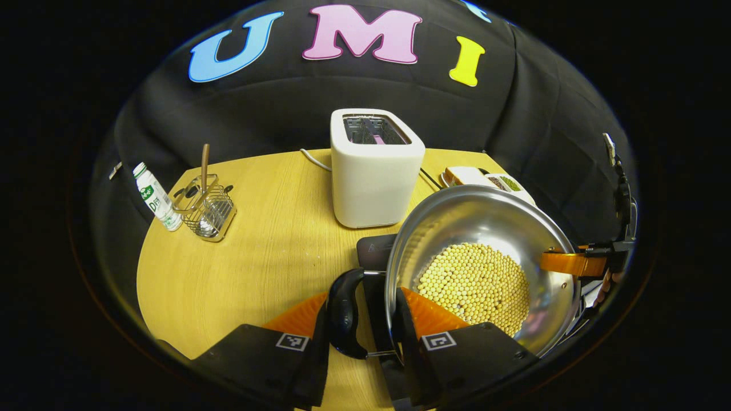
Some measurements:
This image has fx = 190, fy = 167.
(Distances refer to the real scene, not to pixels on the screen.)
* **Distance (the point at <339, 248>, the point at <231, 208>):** 241 mm
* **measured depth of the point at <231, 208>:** 296 mm
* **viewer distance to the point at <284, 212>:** 335 mm
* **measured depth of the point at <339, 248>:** 295 mm
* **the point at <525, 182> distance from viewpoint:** 678 mm
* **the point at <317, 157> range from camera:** 478 mm
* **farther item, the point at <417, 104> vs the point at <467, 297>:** the point at <417, 104>
